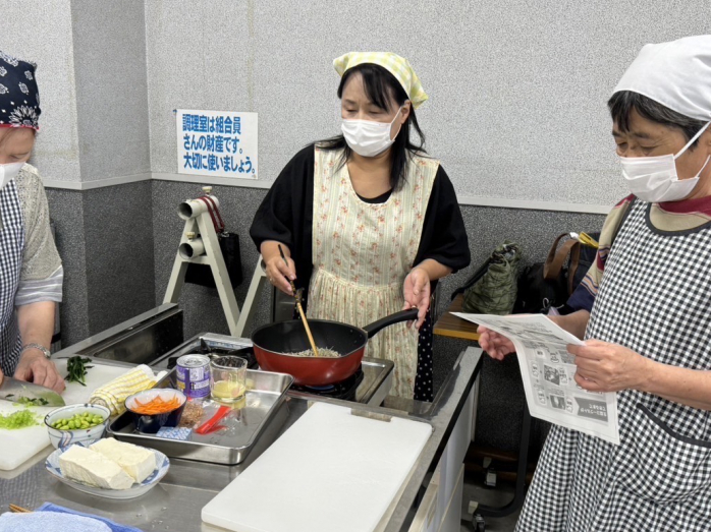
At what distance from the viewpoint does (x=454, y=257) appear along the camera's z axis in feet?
6.67

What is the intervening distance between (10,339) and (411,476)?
1088 millimetres

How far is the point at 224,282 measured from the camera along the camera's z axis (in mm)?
3070

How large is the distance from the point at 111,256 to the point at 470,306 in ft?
5.71

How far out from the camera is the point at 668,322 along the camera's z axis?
129 cm

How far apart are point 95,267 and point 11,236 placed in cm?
163

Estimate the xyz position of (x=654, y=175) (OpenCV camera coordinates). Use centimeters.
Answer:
(56, -17, 127)

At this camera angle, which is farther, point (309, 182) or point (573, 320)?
point (309, 182)

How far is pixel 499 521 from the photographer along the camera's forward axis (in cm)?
278

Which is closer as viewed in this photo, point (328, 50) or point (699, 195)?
point (699, 195)

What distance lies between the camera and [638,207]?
149 cm

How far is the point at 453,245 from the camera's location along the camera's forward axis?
2.04m

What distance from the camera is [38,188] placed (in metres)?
1.58

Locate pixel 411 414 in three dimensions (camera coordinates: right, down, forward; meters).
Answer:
(0.11, 0.30, 1.35)

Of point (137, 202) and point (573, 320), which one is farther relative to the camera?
point (137, 202)

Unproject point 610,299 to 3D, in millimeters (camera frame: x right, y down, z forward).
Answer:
(544, 72, 1433)

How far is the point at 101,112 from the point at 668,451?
2.68 meters

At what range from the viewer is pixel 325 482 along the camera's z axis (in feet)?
3.61

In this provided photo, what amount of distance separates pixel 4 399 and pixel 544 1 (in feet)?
7.87

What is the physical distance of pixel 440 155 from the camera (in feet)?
9.54

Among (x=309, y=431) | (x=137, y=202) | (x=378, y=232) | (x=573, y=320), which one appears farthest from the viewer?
(x=137, y=202)

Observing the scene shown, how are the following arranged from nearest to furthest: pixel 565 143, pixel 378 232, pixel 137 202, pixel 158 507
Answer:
pixel 158 507
pixel 378 232
pixel 565 143
pixel 137 202

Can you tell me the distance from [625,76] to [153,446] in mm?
1139
